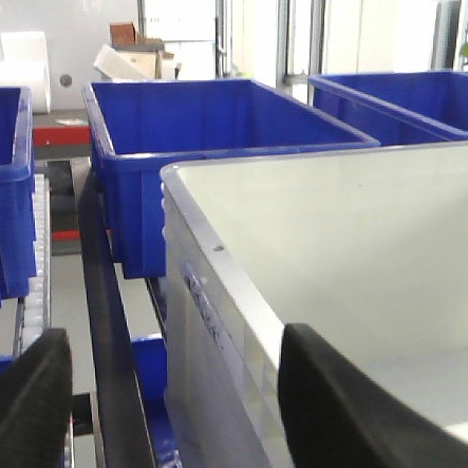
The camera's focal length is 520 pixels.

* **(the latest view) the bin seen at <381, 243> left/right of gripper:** right
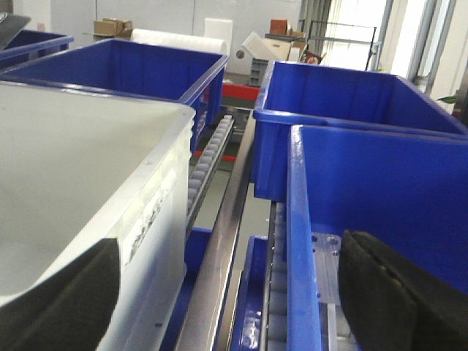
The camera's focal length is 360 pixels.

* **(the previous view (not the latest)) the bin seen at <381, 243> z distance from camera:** 0.470 m
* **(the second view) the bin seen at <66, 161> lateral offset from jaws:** left: 0.197 m
